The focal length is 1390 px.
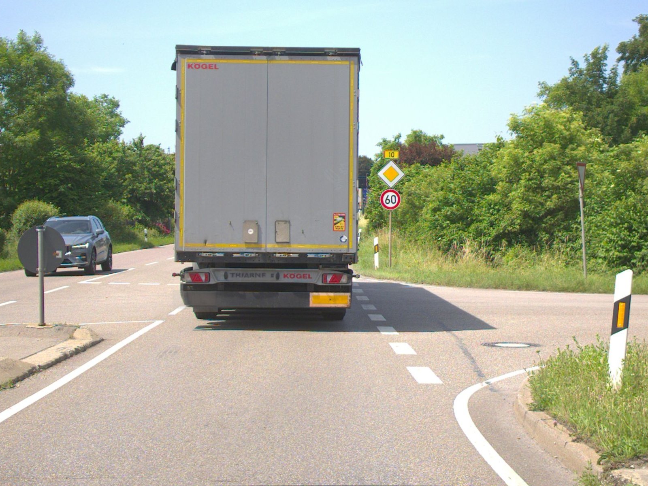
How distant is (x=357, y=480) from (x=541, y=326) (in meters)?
13.0

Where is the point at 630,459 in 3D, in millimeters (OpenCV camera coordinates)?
(1682, 1182, 7615)

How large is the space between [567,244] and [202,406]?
31868 mm

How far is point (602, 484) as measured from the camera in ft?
24.8

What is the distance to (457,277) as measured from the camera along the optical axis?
34702mm

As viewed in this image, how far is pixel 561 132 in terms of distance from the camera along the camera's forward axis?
43060 millimetres

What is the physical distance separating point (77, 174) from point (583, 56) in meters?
30.0

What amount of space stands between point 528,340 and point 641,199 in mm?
21525

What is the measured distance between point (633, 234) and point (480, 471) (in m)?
30.6

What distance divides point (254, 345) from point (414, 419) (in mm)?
6607

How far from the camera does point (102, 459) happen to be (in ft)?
28.8

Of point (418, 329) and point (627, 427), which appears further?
point (418, 329)

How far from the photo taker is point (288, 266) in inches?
874

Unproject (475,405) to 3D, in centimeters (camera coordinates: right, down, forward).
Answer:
(127, 136, 1169)

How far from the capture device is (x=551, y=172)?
4289cm

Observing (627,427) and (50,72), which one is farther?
(50,72)

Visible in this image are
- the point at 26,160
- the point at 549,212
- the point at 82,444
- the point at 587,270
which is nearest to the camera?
the point at 82,444

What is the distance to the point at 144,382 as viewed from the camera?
13198mm

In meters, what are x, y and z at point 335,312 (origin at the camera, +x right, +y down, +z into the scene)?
(0.17, 1.04, 21.12)

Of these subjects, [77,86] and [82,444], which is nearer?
[82,444]

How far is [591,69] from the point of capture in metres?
79.5

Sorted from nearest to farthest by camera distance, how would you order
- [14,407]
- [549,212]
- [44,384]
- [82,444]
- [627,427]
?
[627,427]
[82,444]
[14,407]
[44,384]
[549,212]

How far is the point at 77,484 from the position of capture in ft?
26.4
